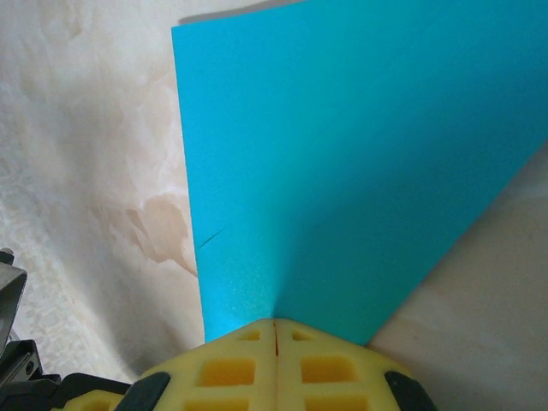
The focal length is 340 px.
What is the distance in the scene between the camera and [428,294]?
62 mm

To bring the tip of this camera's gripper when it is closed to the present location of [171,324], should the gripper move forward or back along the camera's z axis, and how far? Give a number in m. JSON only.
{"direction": "forward", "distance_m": 0.045}

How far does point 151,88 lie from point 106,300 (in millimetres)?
133

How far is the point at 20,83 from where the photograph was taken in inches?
6.69

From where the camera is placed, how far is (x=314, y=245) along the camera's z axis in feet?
0.25

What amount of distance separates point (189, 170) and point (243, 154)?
0.02 meters

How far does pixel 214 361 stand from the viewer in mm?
70

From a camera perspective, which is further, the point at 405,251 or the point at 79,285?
the point at 79,285

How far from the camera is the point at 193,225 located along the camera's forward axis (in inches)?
4.07

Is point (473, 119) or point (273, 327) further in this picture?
point (273, 327)

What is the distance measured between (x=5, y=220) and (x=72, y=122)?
23.0cm

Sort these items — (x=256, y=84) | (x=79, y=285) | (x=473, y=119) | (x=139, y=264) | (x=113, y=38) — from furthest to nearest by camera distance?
1. (x=79, y=285)
2. (x=139, y=264)
3. (x=113, y=38)
4. (x=256, y=84)
5. (x=473, y=119)

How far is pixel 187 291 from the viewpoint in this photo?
121 mm

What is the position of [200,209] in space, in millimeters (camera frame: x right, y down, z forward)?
(-21, 0, 99)

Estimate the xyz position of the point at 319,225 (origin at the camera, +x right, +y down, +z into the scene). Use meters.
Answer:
(0.010, 0.004, 0.074)

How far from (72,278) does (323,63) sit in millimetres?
219

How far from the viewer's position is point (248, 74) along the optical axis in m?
0.07

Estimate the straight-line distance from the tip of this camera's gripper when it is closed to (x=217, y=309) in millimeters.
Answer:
24

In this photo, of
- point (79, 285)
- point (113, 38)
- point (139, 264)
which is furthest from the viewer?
point (79, 285)

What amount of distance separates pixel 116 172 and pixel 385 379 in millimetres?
116

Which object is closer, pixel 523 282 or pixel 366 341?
pixel 523 282

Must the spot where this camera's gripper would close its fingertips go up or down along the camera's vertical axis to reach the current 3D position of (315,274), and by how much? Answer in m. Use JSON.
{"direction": "up", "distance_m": 0.020}

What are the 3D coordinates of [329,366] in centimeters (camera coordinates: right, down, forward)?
(1.2, 3.3, 7.2)

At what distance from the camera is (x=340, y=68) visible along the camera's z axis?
0.198 ft

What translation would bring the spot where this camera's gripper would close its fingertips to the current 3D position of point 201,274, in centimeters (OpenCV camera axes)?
(-2.4, -1.4, 1.5)

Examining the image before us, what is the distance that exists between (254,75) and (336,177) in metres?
0.03

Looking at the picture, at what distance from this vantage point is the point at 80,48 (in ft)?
0.39
